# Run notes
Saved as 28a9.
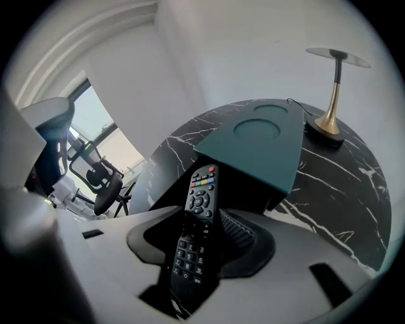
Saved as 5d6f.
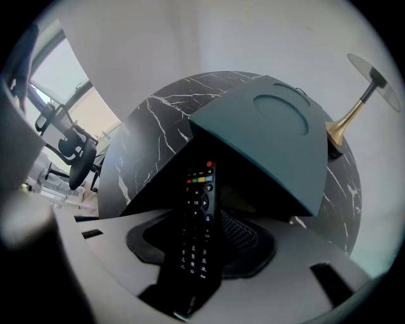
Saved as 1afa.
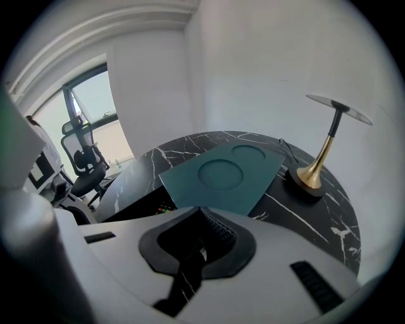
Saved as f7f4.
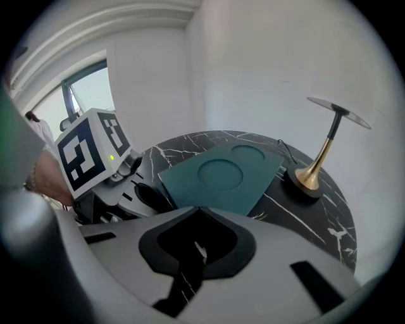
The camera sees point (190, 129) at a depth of 154.7 centimeters.
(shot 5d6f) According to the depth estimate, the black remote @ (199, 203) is 9.6 centimeters from the camera.
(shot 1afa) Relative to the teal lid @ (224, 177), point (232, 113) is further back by 50.2 centimeters.
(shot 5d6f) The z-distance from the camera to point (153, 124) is 19.9 centimeters.
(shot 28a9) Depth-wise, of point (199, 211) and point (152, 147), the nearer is point (199, 211).
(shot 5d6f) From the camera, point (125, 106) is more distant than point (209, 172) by 83.6 centimeters.
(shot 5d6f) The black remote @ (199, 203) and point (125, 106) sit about 149.8 centimeters from each other.
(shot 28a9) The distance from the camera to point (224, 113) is 40.3 centimeters.
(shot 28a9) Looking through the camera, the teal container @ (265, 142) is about 12.3 centimeters away.
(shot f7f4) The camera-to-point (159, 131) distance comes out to 134.4 centimeters.
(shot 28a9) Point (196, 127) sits 38.9 centimeters from the camera.
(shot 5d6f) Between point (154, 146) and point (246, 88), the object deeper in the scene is point (154, 146).
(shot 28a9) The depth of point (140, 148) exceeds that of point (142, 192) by 107.2 centimeters.
